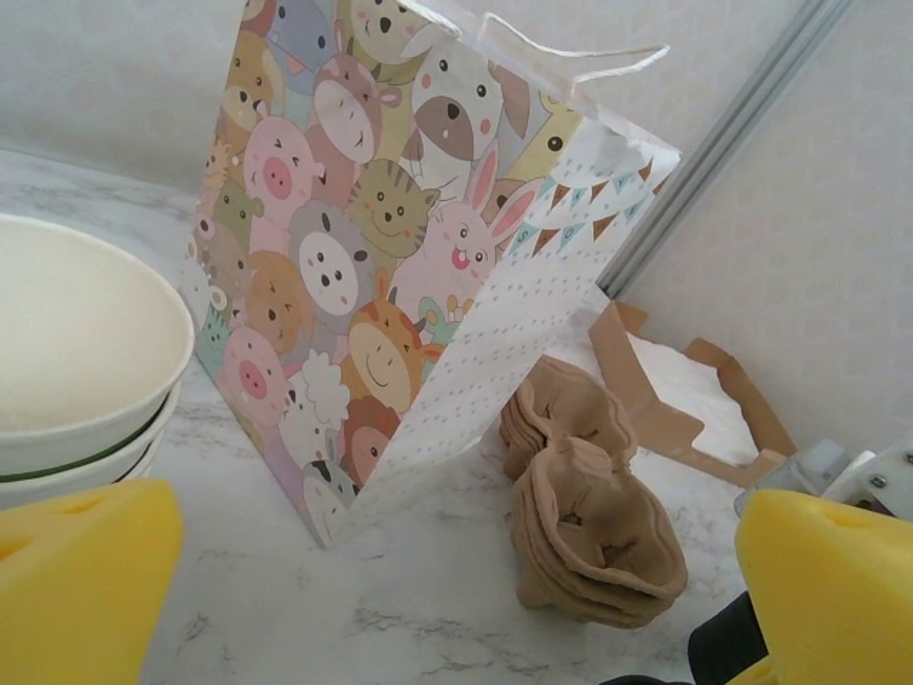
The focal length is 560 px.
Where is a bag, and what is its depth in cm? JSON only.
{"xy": [417, 196], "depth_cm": 24.4}
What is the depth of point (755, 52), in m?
0.739
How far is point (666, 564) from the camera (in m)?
0.349
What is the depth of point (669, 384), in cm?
68.1
